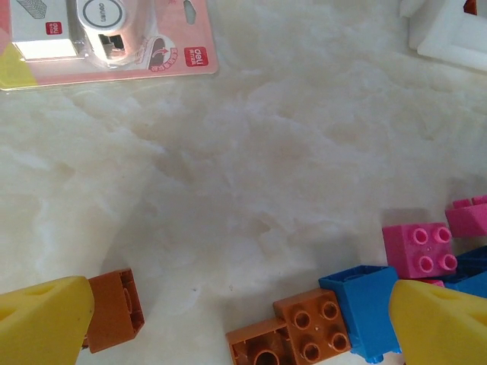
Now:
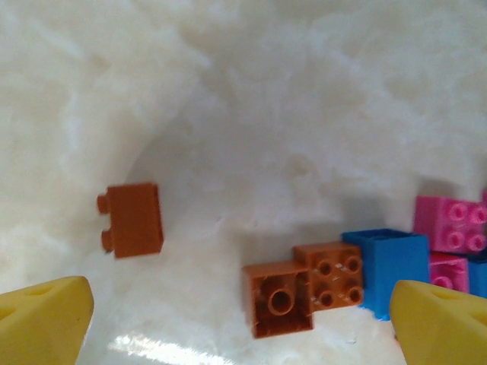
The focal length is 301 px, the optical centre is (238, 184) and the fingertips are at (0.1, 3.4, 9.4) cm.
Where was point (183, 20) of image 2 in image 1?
[133, 119]
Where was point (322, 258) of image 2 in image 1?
[297, 310]
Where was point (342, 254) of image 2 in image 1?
[318, 302]
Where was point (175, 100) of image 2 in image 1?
[136, 188]
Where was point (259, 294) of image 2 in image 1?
[246, 359]
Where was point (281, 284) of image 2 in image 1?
[267, 344]
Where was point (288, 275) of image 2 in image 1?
[269, 334]
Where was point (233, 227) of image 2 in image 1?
[210, 296]
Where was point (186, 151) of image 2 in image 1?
[153, 232]
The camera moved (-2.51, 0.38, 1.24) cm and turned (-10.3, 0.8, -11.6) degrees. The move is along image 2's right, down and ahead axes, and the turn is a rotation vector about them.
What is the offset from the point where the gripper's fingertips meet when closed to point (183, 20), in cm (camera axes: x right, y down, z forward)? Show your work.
In image 1: (133, 119)
Lens distortion: small
Corrected for the turn = (133, 119) rotated by (10.3, -0.8, 11.6) degrees = (143, 37)
Shift in x = 143 - 183 = -40 px
Pixels from centre = 143 - 238 = -95 px
Depth = (focal length * move right - pixels from centre * move ahead) / shift = (301 * (-2.51) - (-95) * 1.24) / (-40) = (-755.51 - (-117.8)) / (-40) = -637.71 / (-40) = 15.9 cm
Right of the camera ≈ -3.0 cm
Down from the camera ≈ -8.8 cm
From the fingertips = (right, down, depth) - fingertips = (-3.0, -8.8, 15.9) - (0.1, 3.4, 9.4) = (-3.1, -12.2, 6.5) cm
Between the fingers? no
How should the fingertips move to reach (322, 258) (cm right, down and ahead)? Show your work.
In image 1: (297, 310)
Lens distortion: small
Corrected for the turn = (297, 310) rotated by (10.3, -0.8, 11.6) degrees = (270, 259)
Shift in x = 270 - 322 = -52 px
Pixels from centre = 270 - 238 = 32 px
Depth = (focal length * move right - pixels from centre * move ahead) / shift = (301 * (-2.51) - 32 * 1.24) / (-52) = (-755.51 - 39.68) / (-52) = -795.19 / (-52) = 15.3 cm
Right of the camera = (x - centre x) * depth / focal length = (322 - 238) * 15.3 / 301 = 4.3 cm
Down from the camera = (y - centre y) * depth / focal length = (258 - 184) * 15.3 / 301 = 3.8 cm
From the fingertips = (right, down, depth) - fingertips = (4.3, 3.8, 15.3) - (0.1, 3.4, 9.4) = (4.2, 0.4, 5.9) cm
Between the fingers? no
